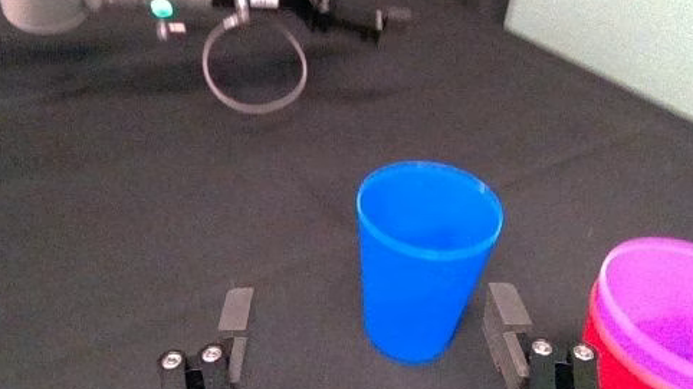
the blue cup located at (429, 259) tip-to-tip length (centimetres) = 9.7
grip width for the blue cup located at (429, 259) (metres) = 0.055
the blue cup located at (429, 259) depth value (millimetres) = 224
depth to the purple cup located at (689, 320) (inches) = 8.9
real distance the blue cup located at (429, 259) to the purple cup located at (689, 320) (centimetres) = 10.8
